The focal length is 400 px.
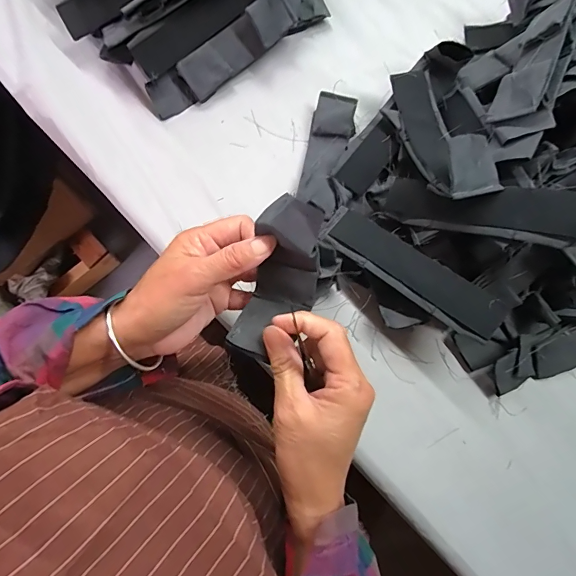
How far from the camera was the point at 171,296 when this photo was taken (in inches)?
10.00

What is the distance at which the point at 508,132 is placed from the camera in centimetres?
36.4

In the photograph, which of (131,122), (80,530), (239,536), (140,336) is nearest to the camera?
(80,530)

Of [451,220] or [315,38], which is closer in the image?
[451,220]

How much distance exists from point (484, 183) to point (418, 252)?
0.087 metres

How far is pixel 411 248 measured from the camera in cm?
40.3

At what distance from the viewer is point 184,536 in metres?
0.209

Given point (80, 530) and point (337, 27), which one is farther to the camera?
point (337, 27)

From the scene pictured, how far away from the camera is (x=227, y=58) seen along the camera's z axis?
470mm

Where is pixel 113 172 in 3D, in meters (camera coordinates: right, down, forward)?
(-0.203, -0.134, 0.465)

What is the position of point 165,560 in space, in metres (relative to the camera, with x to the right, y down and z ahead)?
(-0.061, 0.135, 0.198)

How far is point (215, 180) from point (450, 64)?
291 millimetres

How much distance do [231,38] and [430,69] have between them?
0.232 m

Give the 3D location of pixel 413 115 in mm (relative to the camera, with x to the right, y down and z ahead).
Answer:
(136, -185, 429)

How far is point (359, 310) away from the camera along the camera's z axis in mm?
438

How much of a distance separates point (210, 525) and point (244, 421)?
0.194 meters

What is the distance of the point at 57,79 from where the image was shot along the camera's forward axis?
0.483m

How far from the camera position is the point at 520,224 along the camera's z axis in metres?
0.331

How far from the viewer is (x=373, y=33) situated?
0.508 m

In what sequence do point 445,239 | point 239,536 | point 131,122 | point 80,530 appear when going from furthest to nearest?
1. point 131,122
2. point 445,239
3. point 239,536
4. point 80,530

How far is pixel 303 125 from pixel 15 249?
0.675 m

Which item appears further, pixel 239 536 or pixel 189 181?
pixel 189 181

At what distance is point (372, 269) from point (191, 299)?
8.00 inches
